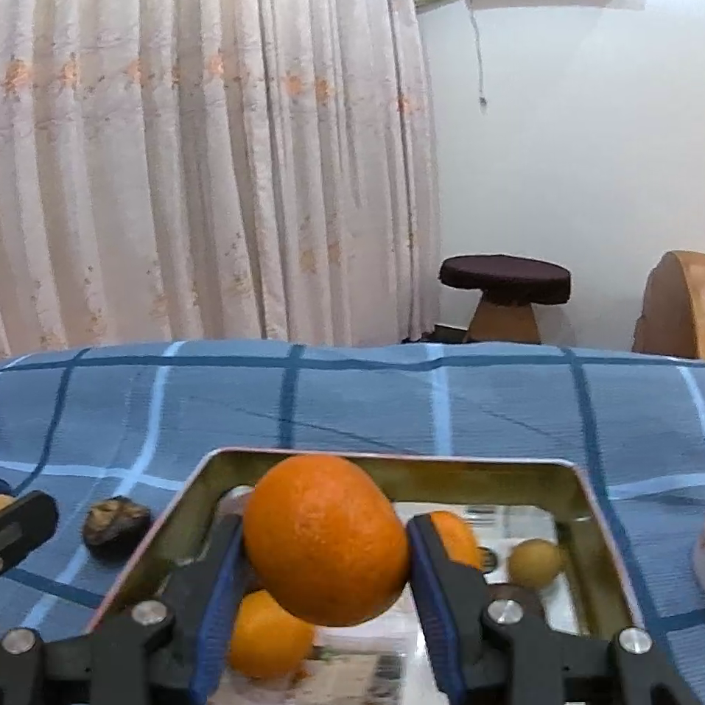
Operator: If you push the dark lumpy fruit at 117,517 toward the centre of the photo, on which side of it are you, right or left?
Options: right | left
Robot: left
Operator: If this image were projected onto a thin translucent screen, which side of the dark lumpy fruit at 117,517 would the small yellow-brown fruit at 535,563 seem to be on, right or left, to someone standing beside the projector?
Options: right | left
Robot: right
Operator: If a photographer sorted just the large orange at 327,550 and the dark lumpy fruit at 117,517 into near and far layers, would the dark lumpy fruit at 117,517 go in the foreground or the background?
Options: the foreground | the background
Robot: the background
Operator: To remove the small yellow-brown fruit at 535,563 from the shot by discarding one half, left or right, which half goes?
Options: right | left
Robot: right
